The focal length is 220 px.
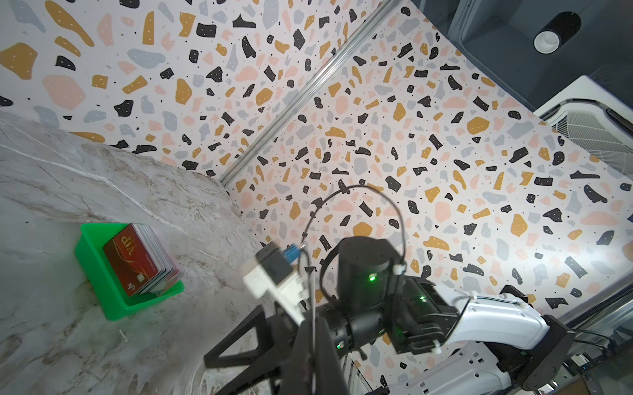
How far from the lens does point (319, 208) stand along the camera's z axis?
82.0 centimetres

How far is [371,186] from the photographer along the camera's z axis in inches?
31.18

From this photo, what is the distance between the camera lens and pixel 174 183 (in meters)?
0.597

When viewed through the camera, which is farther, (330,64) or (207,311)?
(330,64)

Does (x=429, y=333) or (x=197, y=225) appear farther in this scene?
(x=197, y=225)

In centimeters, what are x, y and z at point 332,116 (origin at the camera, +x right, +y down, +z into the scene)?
(7.4, -31.8, 83.5)

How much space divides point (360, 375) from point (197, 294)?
0.596 m

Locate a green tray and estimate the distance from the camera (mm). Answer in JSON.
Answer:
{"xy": [90, 263], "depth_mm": 289}

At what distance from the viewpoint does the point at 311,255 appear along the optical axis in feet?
2.661

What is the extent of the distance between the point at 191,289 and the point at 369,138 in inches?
27.27

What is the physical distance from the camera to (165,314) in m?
0.346

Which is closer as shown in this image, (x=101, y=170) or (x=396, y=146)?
(x=101, y=170)

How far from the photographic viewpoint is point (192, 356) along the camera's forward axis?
0.336 metres

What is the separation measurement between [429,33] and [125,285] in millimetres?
1069

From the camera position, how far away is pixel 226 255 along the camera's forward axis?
575 mm

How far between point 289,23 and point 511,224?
2.796 feet

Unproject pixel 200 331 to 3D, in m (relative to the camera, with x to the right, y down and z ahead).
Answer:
(-0.189, 0.196, 0.375)

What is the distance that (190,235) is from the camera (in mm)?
516
